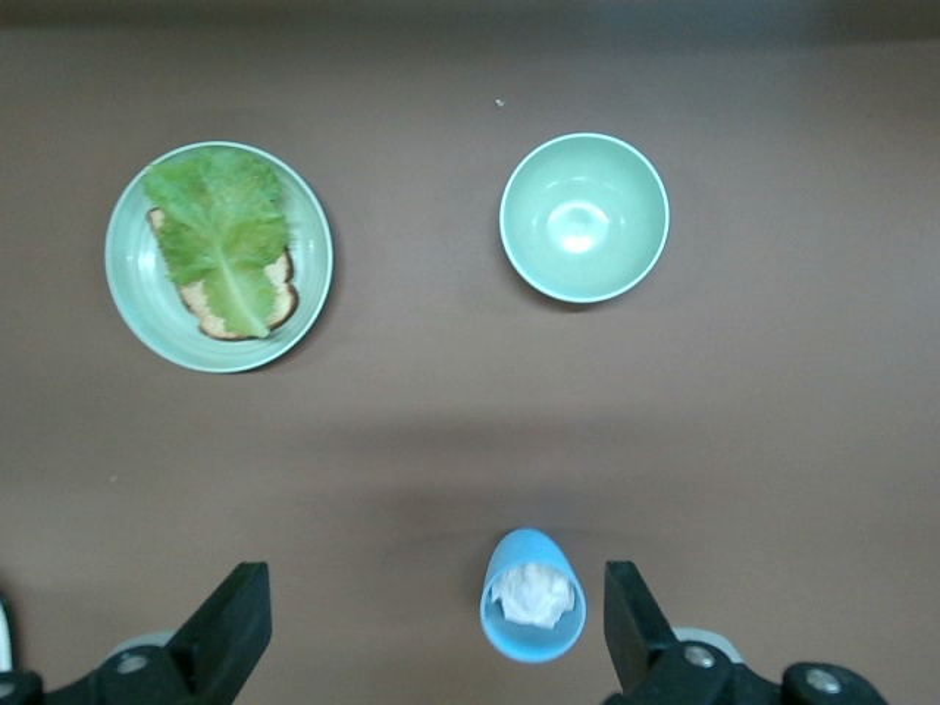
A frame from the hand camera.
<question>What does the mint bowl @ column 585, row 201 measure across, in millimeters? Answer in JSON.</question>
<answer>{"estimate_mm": 136}</answer>
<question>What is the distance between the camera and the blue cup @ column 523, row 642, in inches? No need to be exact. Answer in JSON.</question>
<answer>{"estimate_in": 17}</answer>
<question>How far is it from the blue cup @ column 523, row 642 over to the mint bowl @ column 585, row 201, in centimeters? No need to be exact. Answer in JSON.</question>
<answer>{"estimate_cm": 37}</answer>
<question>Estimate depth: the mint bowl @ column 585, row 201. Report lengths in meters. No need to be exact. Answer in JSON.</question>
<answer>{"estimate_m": 0.49}</answer>
